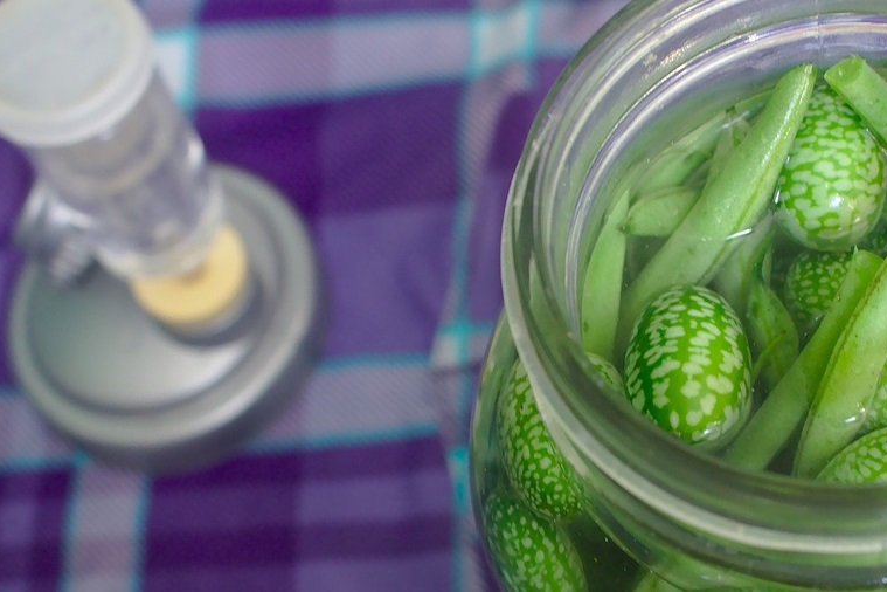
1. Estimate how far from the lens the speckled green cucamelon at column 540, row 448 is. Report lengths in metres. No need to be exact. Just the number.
0.30
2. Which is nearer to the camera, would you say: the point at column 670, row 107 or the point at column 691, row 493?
point at column 691, row 493
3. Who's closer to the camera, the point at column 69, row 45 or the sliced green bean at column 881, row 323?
sliced green bean at column 881, row 323
